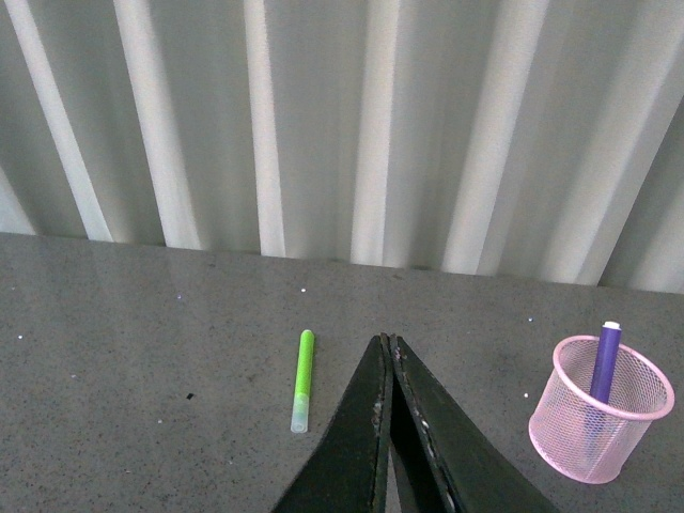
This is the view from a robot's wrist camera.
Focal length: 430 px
The depth of pixel (657, 86) is 19 inches.
The vector from pixel (525, 357) to pixel (657, 86) has a length of 14 inches.
For pixel (348, 464) versus pixel (191, 80), the deeper object is pixel (191, 80).
From the camera's viewpoint, the farther of pixel (86, 422) and pixel (655, 16) is pixel (655, 16).
